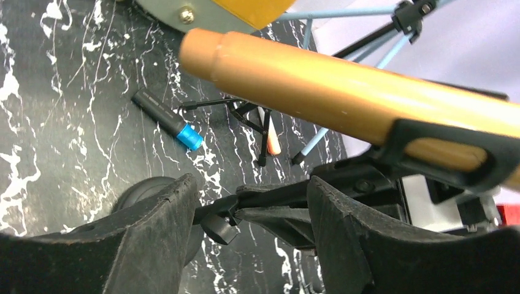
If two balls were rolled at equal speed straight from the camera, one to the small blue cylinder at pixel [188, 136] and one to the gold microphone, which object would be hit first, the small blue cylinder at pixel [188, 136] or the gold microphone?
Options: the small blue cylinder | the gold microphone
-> the gold microphone
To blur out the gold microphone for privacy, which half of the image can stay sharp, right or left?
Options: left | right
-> left
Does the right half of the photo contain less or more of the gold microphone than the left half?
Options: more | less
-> more
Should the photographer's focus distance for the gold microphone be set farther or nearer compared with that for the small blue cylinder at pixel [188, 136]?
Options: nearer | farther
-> nearer
